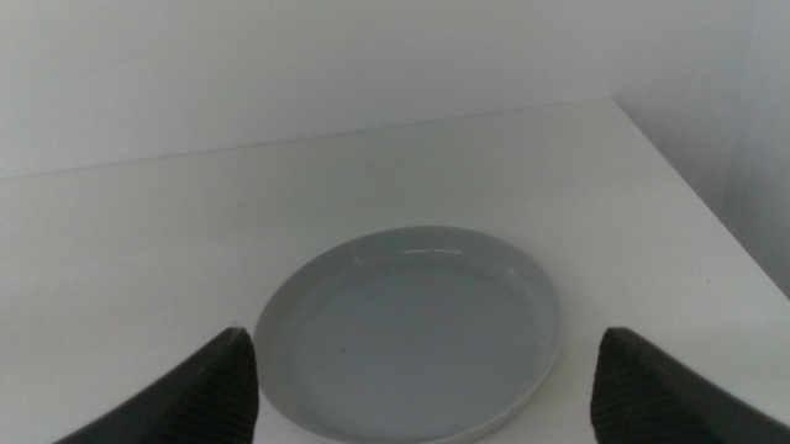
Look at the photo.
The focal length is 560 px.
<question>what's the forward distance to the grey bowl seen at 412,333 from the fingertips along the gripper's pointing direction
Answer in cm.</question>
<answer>19.8</answer>
